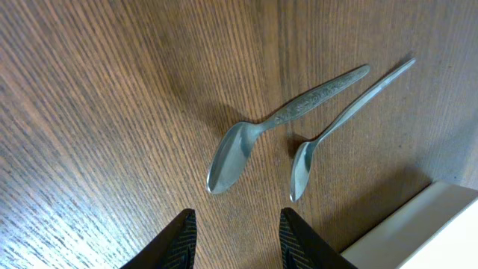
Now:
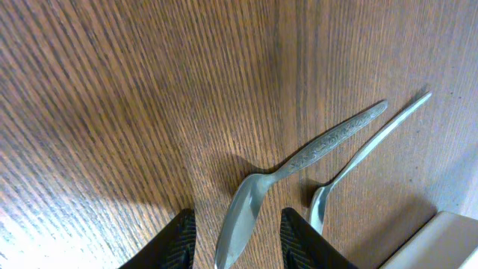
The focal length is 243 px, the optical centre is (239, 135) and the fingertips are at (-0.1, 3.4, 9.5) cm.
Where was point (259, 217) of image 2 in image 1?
[250, 161]
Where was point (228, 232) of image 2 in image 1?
[218, 166]
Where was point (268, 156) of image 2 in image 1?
[256, 108]
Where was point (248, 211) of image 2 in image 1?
[238, 153]
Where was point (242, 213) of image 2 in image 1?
[232, 154]
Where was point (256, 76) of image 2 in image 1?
[242, 37]
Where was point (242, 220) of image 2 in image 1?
[232, 160]
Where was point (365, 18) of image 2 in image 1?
out of view
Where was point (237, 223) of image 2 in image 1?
[226, 160]
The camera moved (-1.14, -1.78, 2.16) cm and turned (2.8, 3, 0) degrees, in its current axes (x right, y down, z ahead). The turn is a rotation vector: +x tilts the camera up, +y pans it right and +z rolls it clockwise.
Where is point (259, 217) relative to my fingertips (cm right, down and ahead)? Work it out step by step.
Match in image 1: (250, 161)
Lens distortion: small
With the camera's turn undone = (250, 161) rotated by (-2.8, -3, 0) degrees = (237, 173)
Parallax in y = 173 - 217 = -44 px
Pixels from centre = 173 - 135 = 38 px
Depth = (focal length × move down - pixels from centre × move ahead) / parallax = (243 × (-1.78) - 38 × 2.16) / (-44) = (-432.54 - 82.08) / (-44) = -514.62 / (-44) = 11.7 cm
Right of the camera = (x - centre x) × depth / focal length = (259 - 239) × 11.7 / 243 = 1.0 cm
Down from the camera = (y - centre y) × depth / focal length = (217 - 135) × 11.7 / 243 = 3.9 cm
Offset = (right, down, depth) - fingertips = (1.0, 3.9, 11.7) - (-0.1, 3.4, 9.5) = (1.1, 0.5, 2.2) cm
Is that point where the fingertips would close? no
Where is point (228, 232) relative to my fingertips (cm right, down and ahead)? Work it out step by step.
Match in image 1: (218, 166)
Lens distortion: small
With the camera's turn undone = (218, 166) rotated by (-2.8, -3, 0) degrees = (205, 178)
Parallax in y = 178 - 232 = -54 px
Pixels from centre = 178 - 135 = 43 px
Depth = (focal length × move down - pixels from centre × move ahead) / parallax = (243 × (-1.78) - 43 × 2.16) / (-54) = (-432.54 - 92.88) / (-54) = -525.42 / (-54) = 9.7 cm
Right of the camera = (x - centre x) × depth / focal length = (228 - 239) × 9.7 / 243 = -0.4 cm
Down from the camera = (y - centre y) × depth / focal length = (232 - 135) × 9.7 / 243 = 3.9 cm
Offset = (right, down, depth) - fingertips = (-0.4, 3.9, 9.7) - (-0.1, 3.4, 9.5) = (-0.3, 0.5, 0.2) cm
Is that point where the fingertips would close? yes
